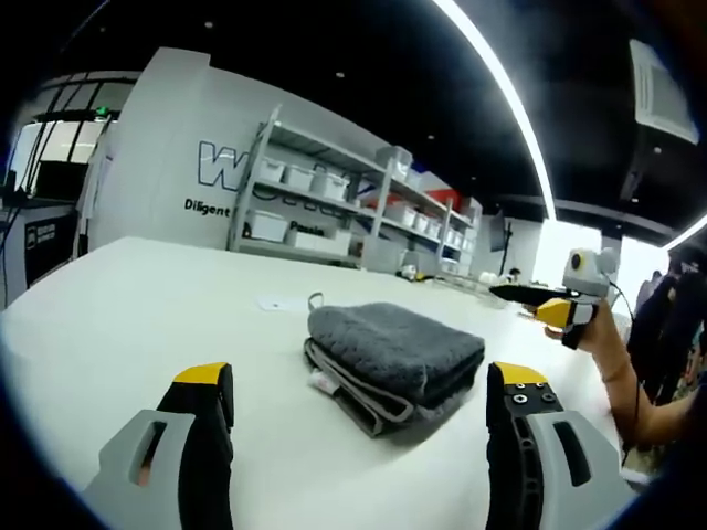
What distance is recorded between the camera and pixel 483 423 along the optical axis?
18.1 centimetres

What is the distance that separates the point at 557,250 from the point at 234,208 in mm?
6437

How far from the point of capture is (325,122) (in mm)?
2683

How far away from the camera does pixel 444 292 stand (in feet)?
3.854

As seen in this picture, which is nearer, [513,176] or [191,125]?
[191,125]

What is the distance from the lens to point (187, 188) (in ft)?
6.051

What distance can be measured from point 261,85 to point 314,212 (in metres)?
1.808

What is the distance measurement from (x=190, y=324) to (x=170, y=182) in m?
2.387

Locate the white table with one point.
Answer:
(133,320)

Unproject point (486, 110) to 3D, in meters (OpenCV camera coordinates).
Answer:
(1.576, -1.887, 2.103)

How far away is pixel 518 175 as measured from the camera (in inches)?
132.64

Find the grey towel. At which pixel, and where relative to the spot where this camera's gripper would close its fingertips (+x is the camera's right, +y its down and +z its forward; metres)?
[392, 351], offset (0.033, 0.027, 0.072)

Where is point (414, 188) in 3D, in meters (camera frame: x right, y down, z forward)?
(0.788, -1.064, 3.097)

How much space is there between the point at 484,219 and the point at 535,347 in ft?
19.463

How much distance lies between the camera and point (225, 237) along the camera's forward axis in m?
2.251

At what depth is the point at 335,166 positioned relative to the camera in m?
2.916

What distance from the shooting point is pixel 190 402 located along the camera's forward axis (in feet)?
0.215

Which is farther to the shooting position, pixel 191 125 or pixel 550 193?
pixel 550 193

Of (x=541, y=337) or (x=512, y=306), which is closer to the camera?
(x=541, y=337)
